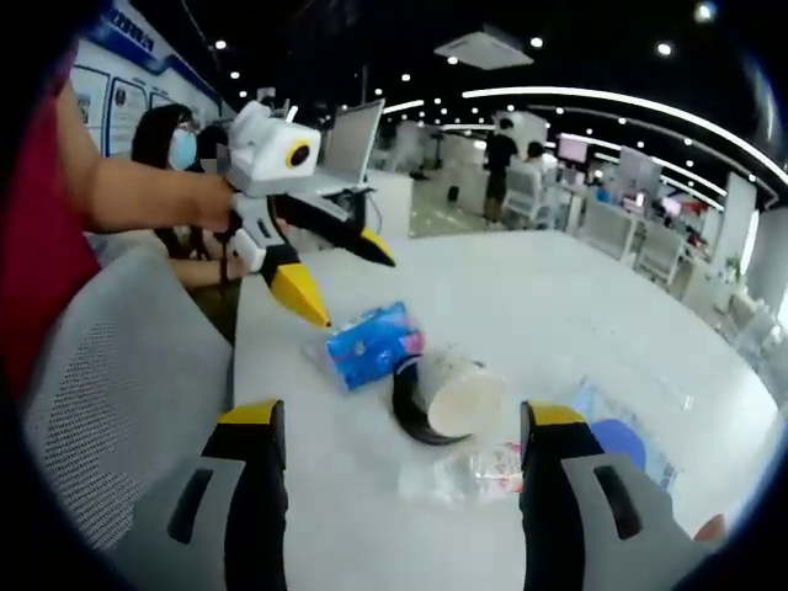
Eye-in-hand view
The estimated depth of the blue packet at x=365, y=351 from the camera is 31 centimeters.
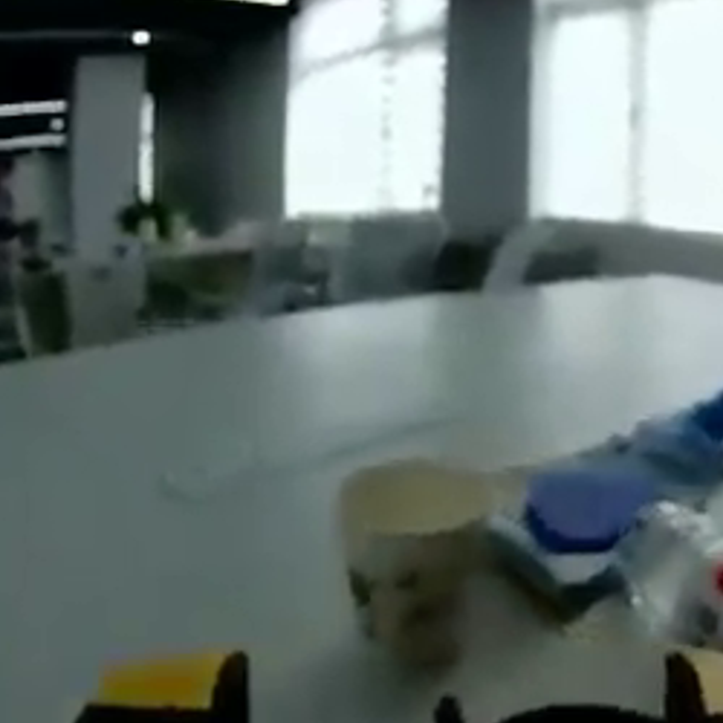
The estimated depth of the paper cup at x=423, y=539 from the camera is 24 centimeters.
